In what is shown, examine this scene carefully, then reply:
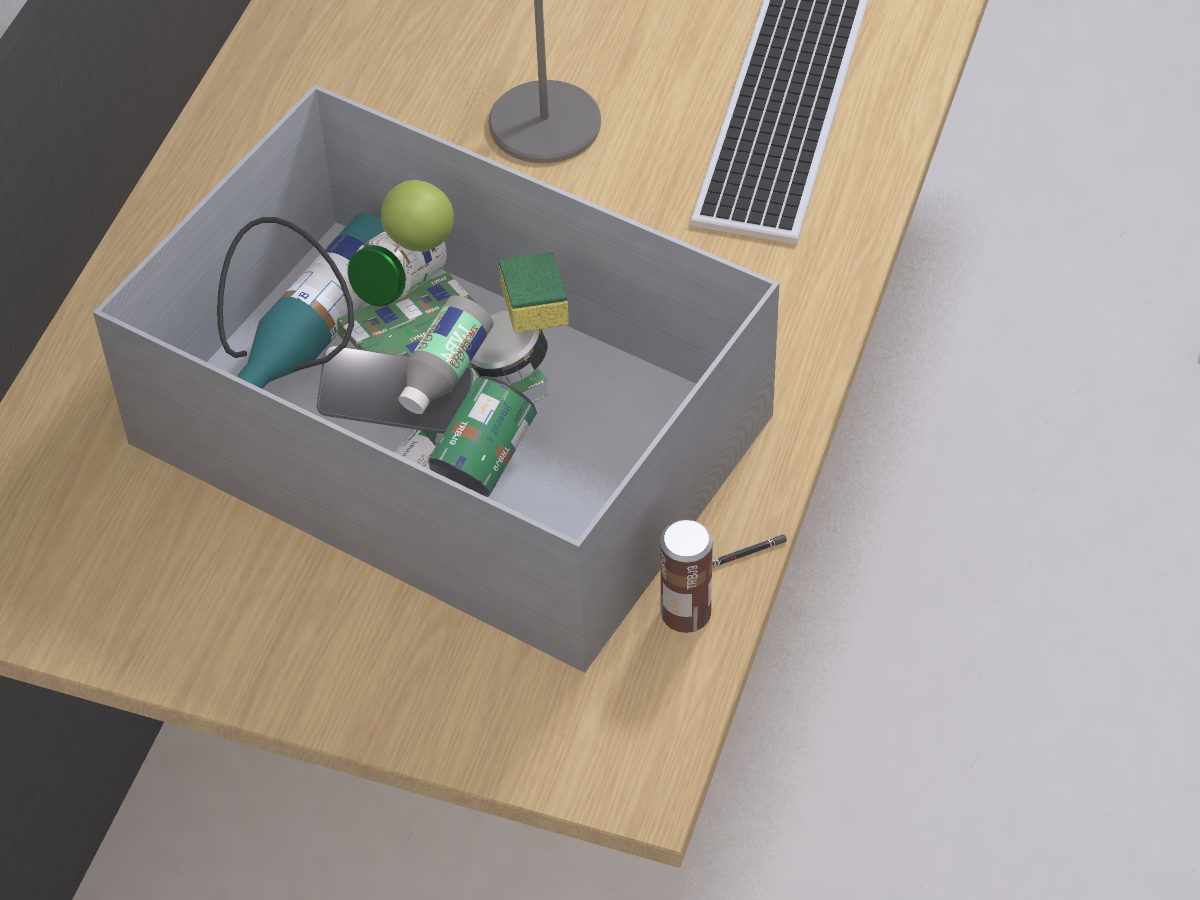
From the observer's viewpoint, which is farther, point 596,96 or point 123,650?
point 596,96

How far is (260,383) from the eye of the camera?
2.803 m

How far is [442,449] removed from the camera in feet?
8.565

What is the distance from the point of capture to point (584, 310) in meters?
2.863

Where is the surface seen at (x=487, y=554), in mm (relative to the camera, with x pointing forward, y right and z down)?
(2544, -114, 106)

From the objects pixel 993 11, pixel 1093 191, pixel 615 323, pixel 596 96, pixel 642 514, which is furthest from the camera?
pixel 993 11

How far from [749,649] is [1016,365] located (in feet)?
4.859

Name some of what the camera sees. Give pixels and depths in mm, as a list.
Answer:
- bottle (308,309): 2830 mm

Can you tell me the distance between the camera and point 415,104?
10.310 ft

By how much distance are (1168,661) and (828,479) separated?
0.579 m

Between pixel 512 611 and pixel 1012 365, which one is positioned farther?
pixel 1012 365

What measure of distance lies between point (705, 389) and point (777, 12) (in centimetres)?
81.2

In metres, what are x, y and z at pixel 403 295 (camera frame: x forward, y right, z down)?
(2.799, -0.218, -0.172)

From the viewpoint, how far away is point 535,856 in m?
3.444

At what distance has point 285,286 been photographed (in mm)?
2951

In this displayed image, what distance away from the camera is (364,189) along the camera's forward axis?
2.933 metres

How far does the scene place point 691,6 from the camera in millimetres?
3245

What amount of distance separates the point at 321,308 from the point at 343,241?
9.9 centimetres
